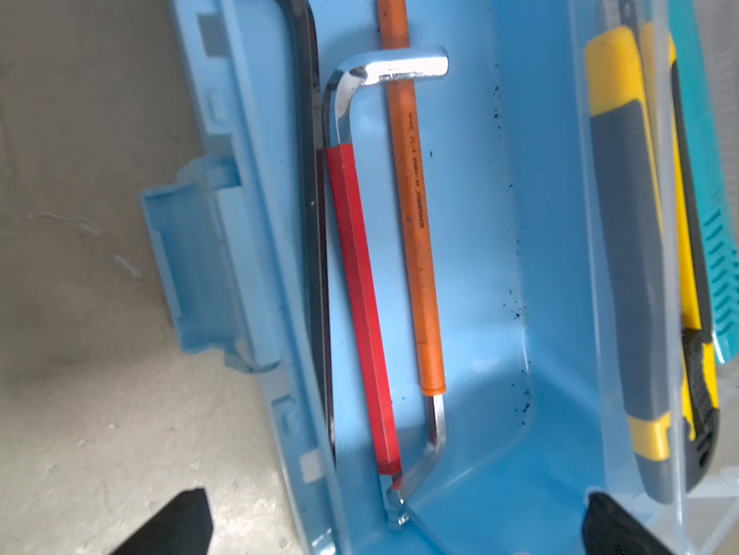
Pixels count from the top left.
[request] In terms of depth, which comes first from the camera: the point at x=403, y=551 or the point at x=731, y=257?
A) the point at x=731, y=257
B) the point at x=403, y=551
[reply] A
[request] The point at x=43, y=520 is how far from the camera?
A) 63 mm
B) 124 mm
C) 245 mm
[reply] B
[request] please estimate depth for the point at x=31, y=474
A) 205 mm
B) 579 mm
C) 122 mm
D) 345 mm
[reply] C
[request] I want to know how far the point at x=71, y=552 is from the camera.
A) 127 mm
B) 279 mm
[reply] A
